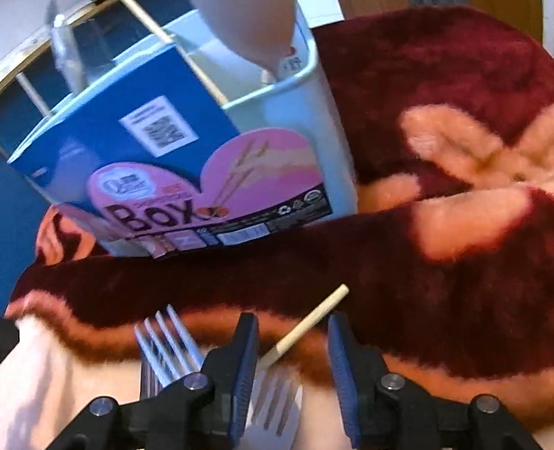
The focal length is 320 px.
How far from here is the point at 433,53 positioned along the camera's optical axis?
0.745 feet

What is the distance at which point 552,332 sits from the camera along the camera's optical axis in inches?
3.29

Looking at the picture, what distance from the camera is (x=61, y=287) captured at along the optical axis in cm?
22.2

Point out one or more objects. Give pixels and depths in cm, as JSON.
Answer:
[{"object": "chopstick", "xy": [305, 324], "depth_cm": 12.5}, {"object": "white plastic fork", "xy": [272, 411], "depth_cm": 11.0}]

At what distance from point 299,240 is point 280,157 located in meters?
0.05

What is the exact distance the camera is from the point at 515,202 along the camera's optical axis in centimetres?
12.1

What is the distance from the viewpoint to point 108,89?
0.09 meters

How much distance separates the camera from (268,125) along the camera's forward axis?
0.390ft

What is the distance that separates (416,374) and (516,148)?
6.00 inches

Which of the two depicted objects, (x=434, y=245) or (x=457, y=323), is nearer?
(x=457, y=323)

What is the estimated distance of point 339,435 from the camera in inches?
3.79

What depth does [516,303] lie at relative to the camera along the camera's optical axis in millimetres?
97

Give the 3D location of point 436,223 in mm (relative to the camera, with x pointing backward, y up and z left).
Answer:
(-133, 1, -73)

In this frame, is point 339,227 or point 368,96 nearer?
point 339,227

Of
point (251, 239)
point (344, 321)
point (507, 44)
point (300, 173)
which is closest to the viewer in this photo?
point (344, 321)

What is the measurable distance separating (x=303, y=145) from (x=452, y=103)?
12.7 cm

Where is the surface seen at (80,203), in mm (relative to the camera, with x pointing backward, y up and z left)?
(-148, 12, 106)

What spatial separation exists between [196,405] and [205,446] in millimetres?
11
